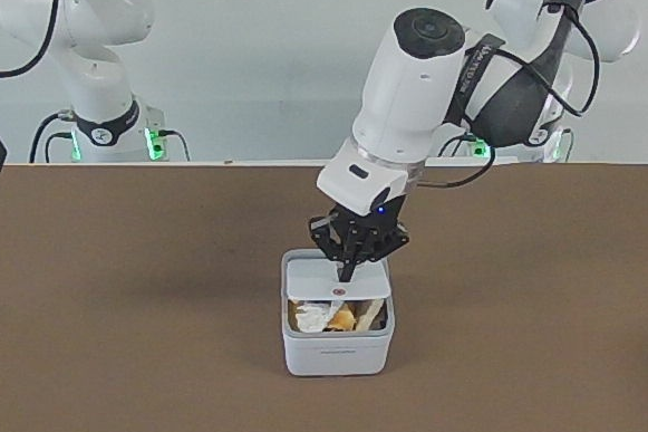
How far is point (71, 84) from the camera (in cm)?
120.0
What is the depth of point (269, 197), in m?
1.202
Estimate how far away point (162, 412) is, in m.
0.953
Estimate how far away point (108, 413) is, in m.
0.951
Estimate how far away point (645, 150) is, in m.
2.113
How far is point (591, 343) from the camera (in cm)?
103.1
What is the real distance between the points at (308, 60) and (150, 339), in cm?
106.4
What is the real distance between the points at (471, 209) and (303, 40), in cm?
81.8
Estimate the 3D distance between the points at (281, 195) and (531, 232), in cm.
43.3
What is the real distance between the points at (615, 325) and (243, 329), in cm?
56.7
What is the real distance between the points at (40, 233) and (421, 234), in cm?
63.5
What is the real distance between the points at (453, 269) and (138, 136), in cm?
66.7
